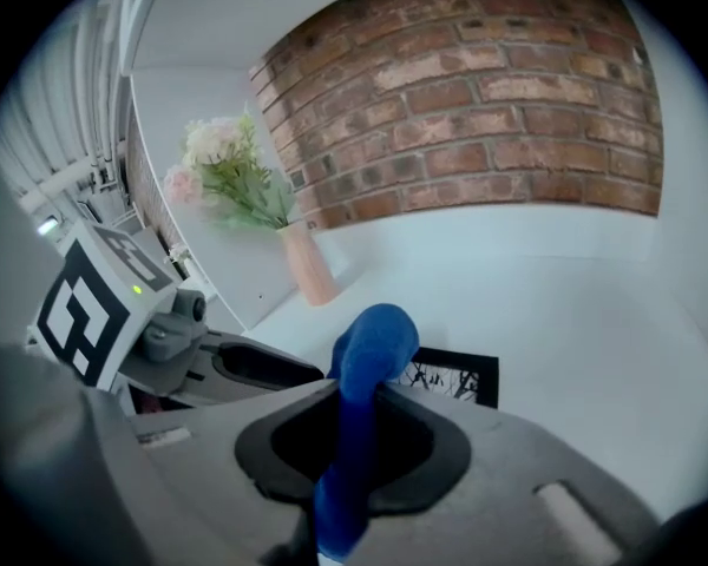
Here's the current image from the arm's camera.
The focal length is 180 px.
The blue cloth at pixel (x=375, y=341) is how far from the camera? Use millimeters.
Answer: 105mm
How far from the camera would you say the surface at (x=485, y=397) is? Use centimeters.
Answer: 9.3cm
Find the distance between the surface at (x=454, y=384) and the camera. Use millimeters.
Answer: 111mm
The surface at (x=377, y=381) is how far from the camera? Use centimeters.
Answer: 9.4cm
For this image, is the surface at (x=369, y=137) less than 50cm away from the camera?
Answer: Yes
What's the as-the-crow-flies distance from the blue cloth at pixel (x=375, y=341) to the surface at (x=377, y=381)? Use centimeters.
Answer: 2.4cm
